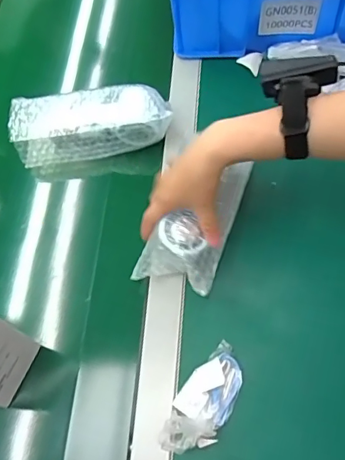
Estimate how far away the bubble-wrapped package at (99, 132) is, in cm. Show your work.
Endpoints: (8, 135), (172, 114)
True size: about 21.9 cm
Size in pixels = sqrt((172 - 8)^2 + (135 - 114)^2) = 165 px
Focal length: about 460 px
Depth = focal length * true size / size in pixels = 460 * 21.9 / 165 = 61.1 cm
